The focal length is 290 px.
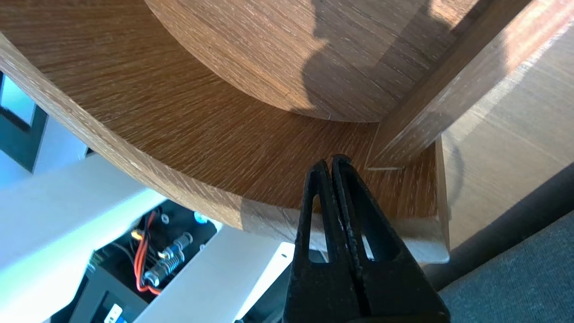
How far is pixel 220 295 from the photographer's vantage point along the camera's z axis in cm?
22.1

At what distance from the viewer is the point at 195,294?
216 mm

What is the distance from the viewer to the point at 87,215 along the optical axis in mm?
192

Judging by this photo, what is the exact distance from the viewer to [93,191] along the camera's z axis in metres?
0.204

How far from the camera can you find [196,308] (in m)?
0.209
